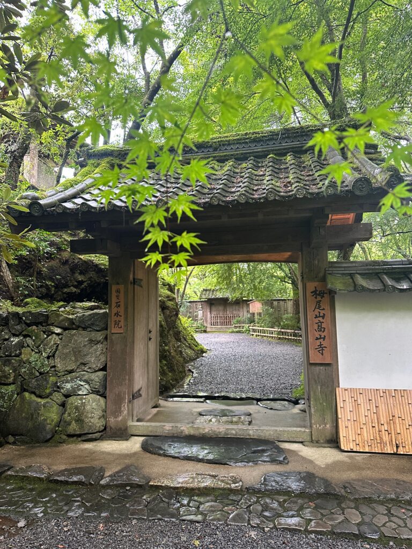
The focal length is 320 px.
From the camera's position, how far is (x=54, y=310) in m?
4.83

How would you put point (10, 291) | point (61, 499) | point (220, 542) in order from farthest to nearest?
point (10, 291), point (61, 499), point (220, 542)

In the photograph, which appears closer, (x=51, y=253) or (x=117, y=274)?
(x=117, y=274)

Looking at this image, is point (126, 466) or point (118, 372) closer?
point (126, 466)

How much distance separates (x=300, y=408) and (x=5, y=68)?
20.7 feet

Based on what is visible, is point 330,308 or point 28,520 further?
point 330,308

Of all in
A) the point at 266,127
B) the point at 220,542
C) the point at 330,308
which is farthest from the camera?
the point at 266,127

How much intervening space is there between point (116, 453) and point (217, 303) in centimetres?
2294

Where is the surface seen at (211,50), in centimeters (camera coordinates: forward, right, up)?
(786, 13, 553)

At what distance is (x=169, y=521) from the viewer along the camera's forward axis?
282cm

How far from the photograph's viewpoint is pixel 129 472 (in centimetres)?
358

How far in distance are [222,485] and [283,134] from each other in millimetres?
5145

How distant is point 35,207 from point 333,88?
254 inches

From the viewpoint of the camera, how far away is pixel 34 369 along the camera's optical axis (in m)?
4.68

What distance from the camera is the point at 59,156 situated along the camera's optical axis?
33.2 feet

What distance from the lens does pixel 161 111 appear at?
4.89ft

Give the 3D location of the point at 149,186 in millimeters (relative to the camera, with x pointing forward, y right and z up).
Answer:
(1671, -297, 461)

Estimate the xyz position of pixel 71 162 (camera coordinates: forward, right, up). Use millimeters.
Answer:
(14867, -6283, 5255)

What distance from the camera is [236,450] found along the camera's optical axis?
13.3 ft

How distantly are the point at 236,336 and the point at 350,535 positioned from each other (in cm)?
1952

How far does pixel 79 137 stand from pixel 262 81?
92 centimetres

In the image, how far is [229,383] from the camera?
8492mm

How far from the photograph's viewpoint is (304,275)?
4.50 meters
